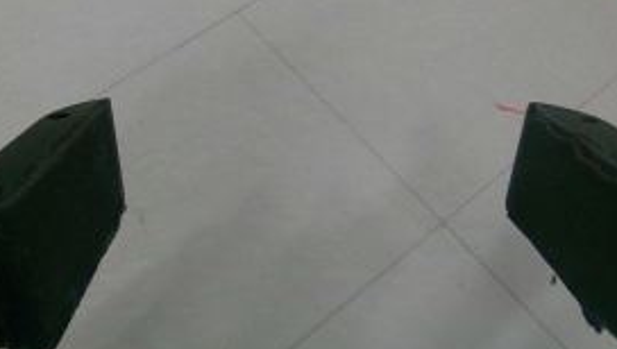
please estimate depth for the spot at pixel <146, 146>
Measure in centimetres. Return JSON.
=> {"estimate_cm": 13.7}
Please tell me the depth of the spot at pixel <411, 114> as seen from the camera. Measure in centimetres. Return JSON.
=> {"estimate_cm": 14.4}
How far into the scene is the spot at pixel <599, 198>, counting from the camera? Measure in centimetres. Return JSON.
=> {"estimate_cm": 7.7}
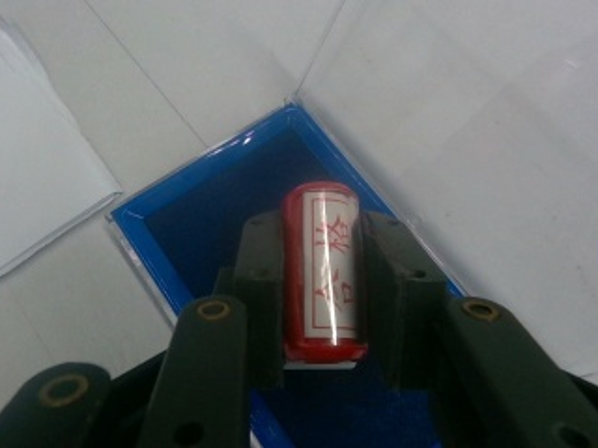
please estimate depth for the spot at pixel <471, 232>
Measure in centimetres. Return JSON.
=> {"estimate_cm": 16.7}
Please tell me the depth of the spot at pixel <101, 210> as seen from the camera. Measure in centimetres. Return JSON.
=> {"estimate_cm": 15.5}
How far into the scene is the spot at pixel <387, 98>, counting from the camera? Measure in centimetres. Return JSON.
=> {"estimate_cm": 18.5}
